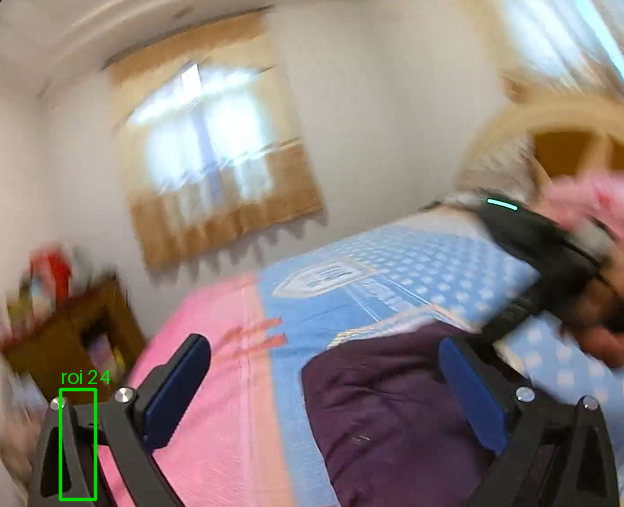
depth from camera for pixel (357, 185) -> Approximately 2.19 metres.
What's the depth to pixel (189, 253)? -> Approximately 1.92 metres.
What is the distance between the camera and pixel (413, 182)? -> Approximately 2.30 metres.
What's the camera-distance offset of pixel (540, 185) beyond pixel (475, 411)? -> Approximately 0.93 metres.
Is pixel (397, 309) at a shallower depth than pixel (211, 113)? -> Yes.
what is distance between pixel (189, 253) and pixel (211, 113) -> Approximately 1.07 metres.
